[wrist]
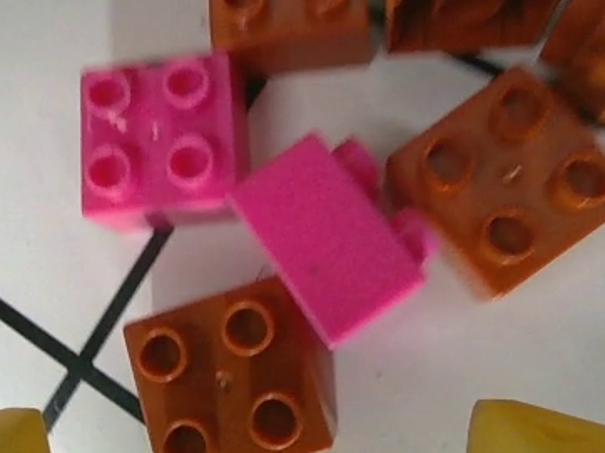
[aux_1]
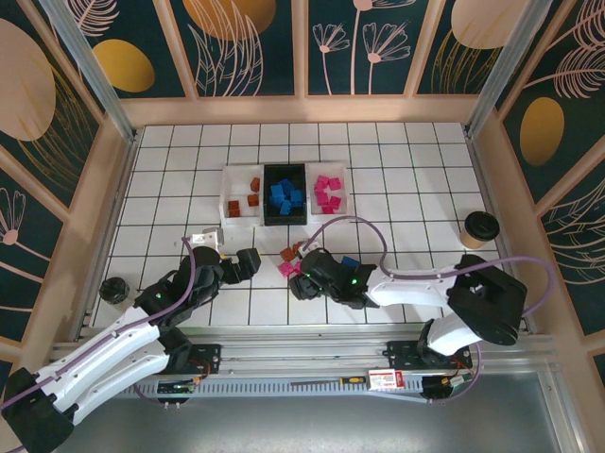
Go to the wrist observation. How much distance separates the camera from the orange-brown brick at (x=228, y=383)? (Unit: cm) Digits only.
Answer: 11.7
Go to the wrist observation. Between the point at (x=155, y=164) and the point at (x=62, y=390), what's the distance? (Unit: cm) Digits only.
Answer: 5.5
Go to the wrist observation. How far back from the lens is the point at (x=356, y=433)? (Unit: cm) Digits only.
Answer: 13.3
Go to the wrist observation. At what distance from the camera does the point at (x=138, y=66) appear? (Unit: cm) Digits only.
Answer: 12.9
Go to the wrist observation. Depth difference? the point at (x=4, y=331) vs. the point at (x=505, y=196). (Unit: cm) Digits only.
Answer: 2.5
